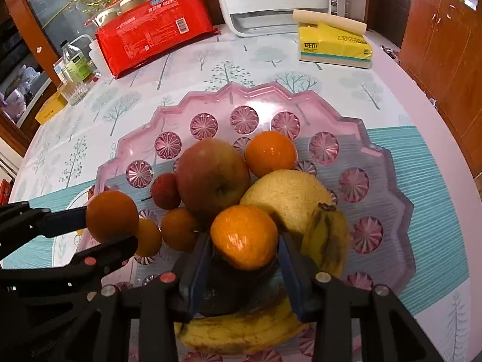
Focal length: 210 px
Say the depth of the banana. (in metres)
0.104 m
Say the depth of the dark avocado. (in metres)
0.124 m
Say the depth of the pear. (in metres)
0.132 m
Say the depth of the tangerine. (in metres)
0.107 m
